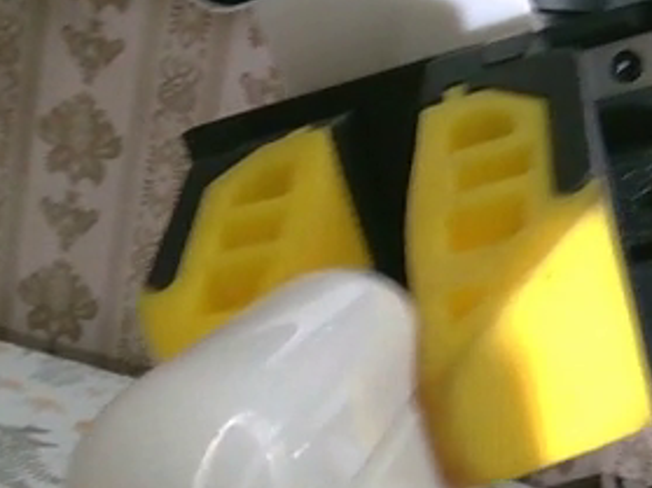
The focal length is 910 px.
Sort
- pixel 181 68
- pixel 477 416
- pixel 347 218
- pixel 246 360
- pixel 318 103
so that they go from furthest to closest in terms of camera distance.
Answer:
pixel 181 68, pixel 318 103, pixel 347 218, pixel 477 416, pixel 246 360

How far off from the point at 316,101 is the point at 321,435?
0.342 feet

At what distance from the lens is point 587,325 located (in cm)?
10.4

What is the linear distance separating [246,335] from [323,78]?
0.11 metres

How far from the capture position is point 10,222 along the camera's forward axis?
2.549ft

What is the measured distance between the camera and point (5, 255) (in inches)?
30.86

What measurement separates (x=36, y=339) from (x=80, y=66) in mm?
229

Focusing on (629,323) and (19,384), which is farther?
(19,384)

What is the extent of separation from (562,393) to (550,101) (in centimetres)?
4.8

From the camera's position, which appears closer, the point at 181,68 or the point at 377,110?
the point at 377,110

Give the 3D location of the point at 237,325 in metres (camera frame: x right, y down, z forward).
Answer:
(-0.008, 0.007, 0.082)

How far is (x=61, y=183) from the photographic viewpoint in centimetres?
76.0

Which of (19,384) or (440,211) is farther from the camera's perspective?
(19,384)

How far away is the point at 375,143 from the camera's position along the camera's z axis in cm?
16.5

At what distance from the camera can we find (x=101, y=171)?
751 mm

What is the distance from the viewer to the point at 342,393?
7.8 centimetres

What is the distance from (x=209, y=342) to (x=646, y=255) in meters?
0.11

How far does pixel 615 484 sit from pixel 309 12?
0.62 meters

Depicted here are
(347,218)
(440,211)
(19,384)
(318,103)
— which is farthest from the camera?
(19,384)

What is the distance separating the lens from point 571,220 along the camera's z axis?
0.11 m

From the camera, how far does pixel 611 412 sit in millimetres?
105

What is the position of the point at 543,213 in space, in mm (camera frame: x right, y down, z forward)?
(27, -4, 110)

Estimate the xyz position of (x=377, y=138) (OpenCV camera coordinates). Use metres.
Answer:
(0.010, -0.018, 0.164)
